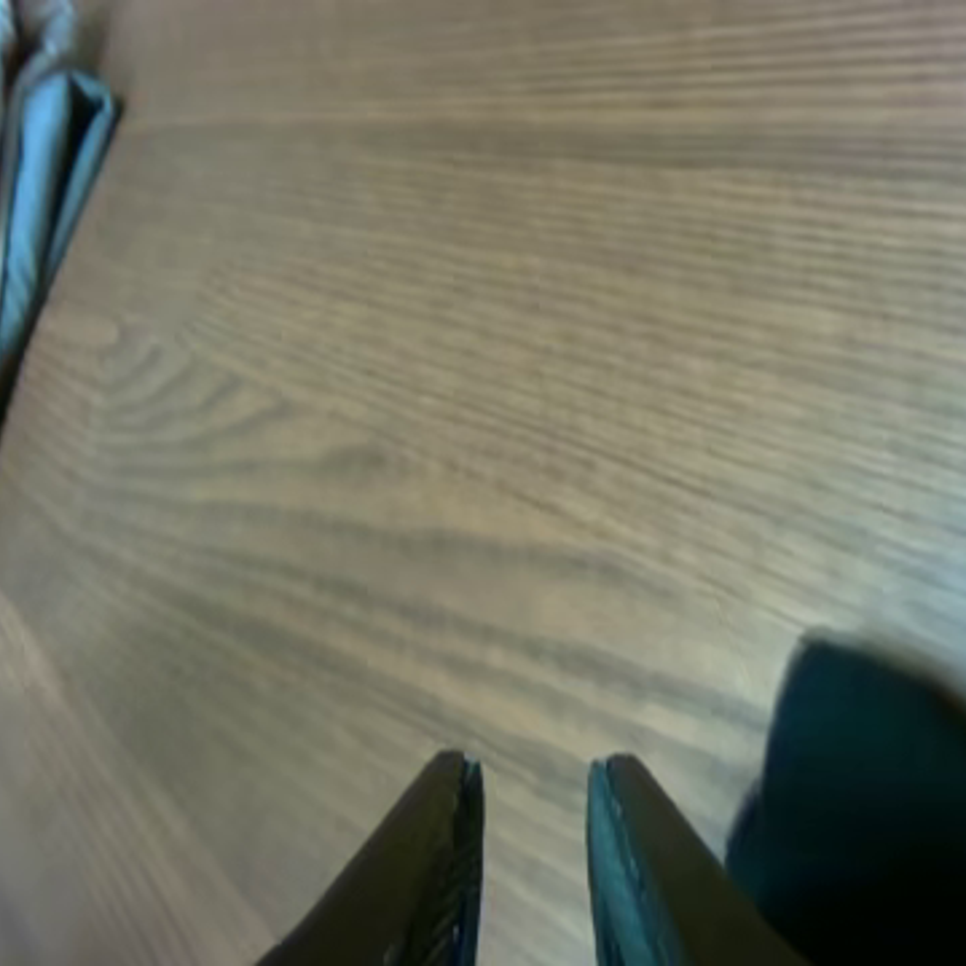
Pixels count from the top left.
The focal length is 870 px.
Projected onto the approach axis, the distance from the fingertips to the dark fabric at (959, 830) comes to 0.02 m.
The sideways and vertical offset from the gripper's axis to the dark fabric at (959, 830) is 0.06 m to the right and 0.03 m down.
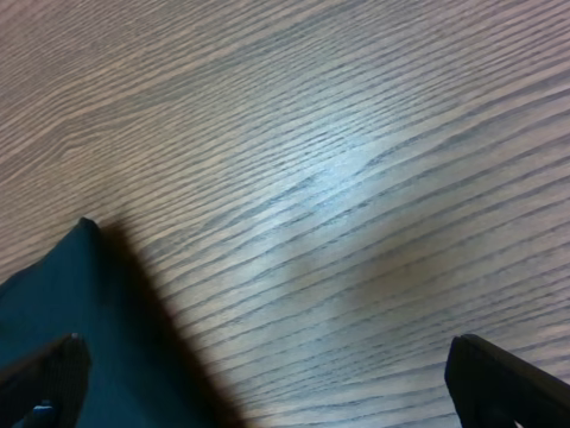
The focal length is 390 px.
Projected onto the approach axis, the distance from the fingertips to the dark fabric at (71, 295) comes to 0.10 m.
